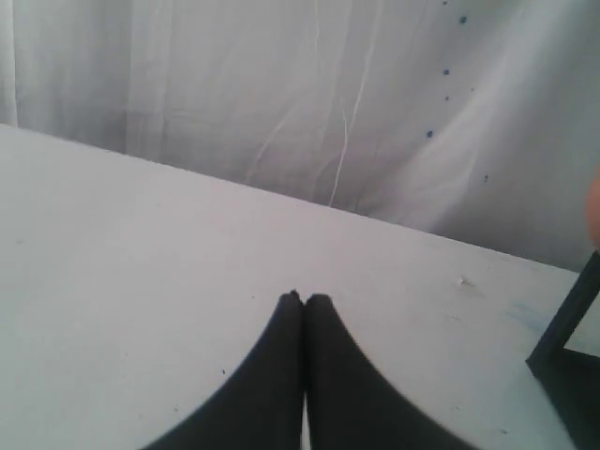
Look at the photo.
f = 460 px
Operator: Find out if the mug near (x=592, y=211) is farther than 7.7 in from the camera
Yes or no?
Robot: Yes.
Operator: What's the distance from my viewpoint to pixel (x=56, y=179)?
Robot: About 24 in.
Operator: Depth to pixel (x=595, y=62), please.
Robot: About 28 in.
Operator: What's the distance from my viewpoint to pixel (x=481, y=158)?
Robot: About 32 in.
Operator: Give the depth of pixel (x=402, y=308) relative to the camera.
Robot: About 21 in.
Operator: Which one is less deep in the scene, pixel (x=438, y=410) or pixel (x=315, y=117)?
Robot: Pixel (x=438, y=410).
Operator: depth of pixel (x=35, y=202)
Robot: About 21 in.
